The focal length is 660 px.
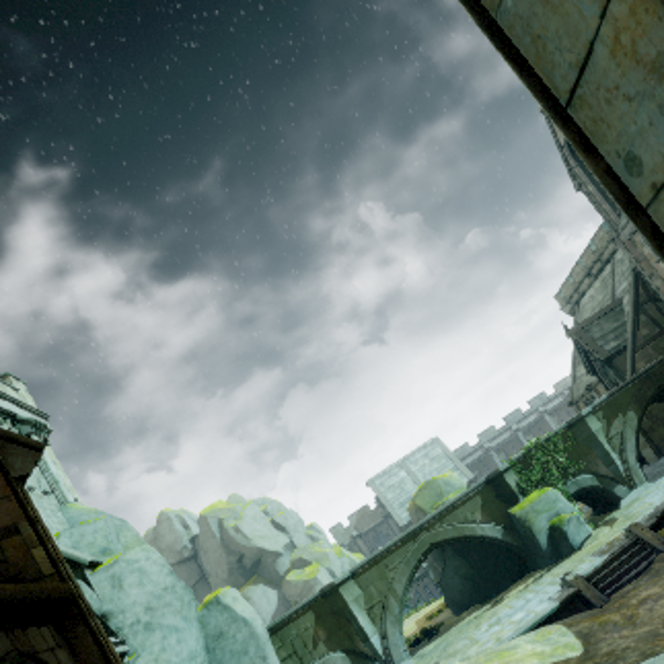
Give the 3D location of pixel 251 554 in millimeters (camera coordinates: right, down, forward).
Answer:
(-6977, 20542, 60916)

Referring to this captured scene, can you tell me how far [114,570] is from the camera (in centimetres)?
1896

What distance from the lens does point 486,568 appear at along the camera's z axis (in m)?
30.1

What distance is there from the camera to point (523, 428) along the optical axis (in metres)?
68.1

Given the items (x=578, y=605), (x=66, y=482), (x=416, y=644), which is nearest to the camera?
(x=578, y=605)

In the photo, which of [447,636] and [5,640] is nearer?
[5,640]

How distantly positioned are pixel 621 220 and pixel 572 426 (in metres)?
14.9

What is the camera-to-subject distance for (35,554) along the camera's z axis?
7456 millimetres

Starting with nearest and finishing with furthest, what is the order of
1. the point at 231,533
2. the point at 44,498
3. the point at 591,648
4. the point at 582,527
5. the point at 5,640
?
the point at 5,640 → the point at 591,648 → the point at 44,498 → the point at 582,527 → the point at 231,533

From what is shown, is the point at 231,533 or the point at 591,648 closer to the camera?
the point at 591,648

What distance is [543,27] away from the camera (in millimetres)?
2863

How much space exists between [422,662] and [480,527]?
6730mm

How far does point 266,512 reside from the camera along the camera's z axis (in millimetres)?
64749

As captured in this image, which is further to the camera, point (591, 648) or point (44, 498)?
point (44, 498)

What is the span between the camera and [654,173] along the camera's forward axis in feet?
8.59

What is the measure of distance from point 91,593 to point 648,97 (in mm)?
19412

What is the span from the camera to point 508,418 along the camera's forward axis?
238 feet

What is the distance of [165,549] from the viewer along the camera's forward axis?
6601 centimetres

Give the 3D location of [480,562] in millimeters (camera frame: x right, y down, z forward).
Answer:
(7218, 11246, 30337)

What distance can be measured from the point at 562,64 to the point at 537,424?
69939 mm

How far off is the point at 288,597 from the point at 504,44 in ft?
196

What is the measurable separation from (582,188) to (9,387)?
3580cm

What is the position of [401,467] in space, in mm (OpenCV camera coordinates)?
(7430, 14130, 66595)
